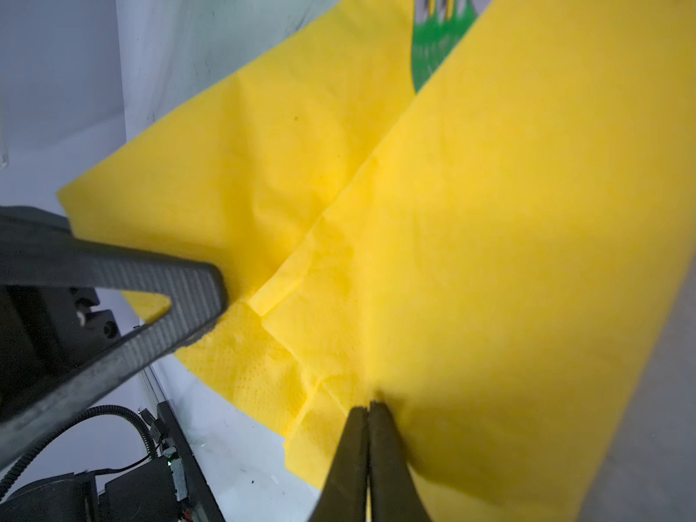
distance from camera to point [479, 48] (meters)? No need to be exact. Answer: 0.06 meters
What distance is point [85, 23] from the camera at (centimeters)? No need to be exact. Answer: 42 centimeters
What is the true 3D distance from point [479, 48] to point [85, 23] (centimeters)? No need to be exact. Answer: 59 centimeters
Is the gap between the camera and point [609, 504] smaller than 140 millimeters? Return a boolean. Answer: true
